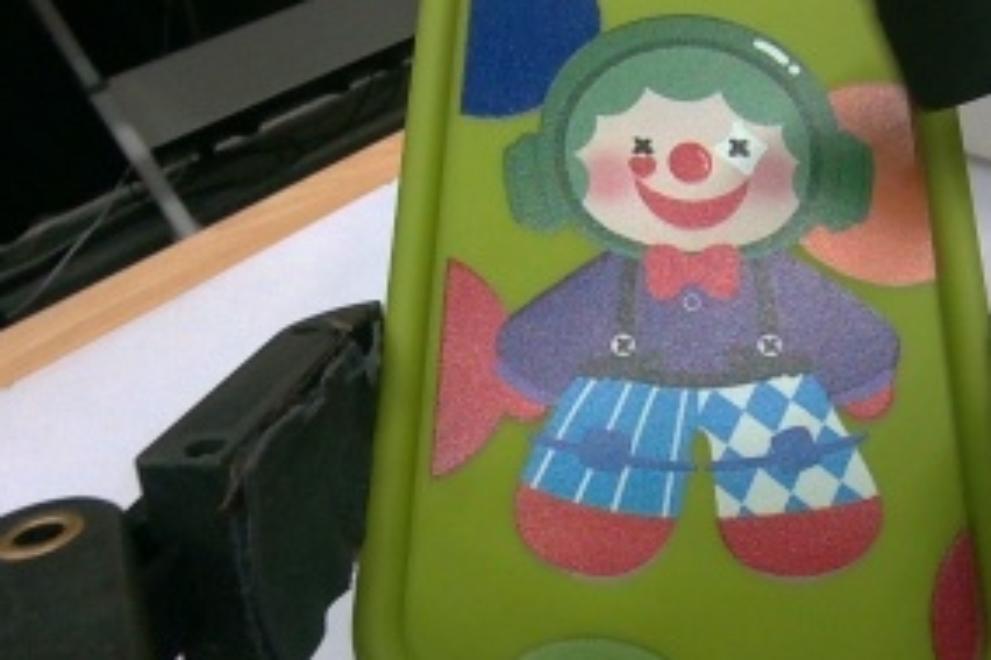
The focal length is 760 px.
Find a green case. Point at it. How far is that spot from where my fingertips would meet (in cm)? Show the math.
Where the fingertips would meet: pixel (675, 375), depth ≈ 11.4 cm
Green case: pixel (696, 553), depth ≈ 8.1 cm
Ahead = object depth - fingertip depth = 8.1 - 11.4 = -3.3 cm
Right of the fingertips ≈ 0.0 cm
Down from the fingertips ≈ 1.7 cm
Distance = √(ahead² + right² + down²) = √((-3.3)² + 0.0² + 1.7²) = 3.7 cm
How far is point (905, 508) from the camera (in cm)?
8.2
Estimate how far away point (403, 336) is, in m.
0.086
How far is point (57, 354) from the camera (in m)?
0.369
